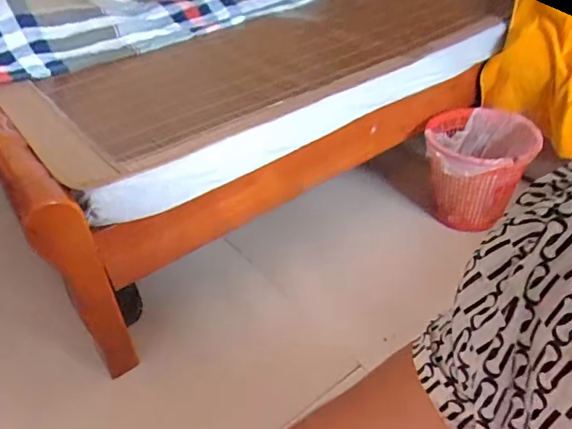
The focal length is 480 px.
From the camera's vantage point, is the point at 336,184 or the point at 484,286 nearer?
the point at 484,286

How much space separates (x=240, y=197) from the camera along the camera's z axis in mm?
1073

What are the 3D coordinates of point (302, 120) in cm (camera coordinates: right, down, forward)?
(3.8, -21.1, 108.9)

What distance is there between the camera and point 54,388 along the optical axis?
1.166 m

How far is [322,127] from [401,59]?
0.368 metres

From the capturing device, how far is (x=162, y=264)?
103.9cm

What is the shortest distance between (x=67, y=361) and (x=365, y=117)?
0.974m

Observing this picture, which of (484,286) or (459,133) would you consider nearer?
(484,286)

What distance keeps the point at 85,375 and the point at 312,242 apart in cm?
67.6

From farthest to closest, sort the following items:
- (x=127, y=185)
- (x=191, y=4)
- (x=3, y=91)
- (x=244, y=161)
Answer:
(x=191, y=4) > (x=3, y=91) > (x=244, y=161) > (x=127, y=185)

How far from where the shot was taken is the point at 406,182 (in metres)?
1.452

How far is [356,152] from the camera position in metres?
1.285

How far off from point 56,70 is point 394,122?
0.997 m

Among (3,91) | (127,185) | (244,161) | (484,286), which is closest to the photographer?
(484,286)

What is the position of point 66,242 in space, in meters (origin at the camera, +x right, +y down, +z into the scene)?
(-0.398, 0.051, 0.876)

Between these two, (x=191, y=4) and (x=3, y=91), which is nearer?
(x=3, y=91)

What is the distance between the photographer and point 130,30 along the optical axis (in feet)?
5.209

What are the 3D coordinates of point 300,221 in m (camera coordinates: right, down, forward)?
(0.039, 0.019, 1.316)

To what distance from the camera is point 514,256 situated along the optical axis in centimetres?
25.6

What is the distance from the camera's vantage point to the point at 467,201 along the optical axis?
4.305ft

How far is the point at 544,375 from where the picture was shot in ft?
0.773

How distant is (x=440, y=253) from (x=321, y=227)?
43.4 cm
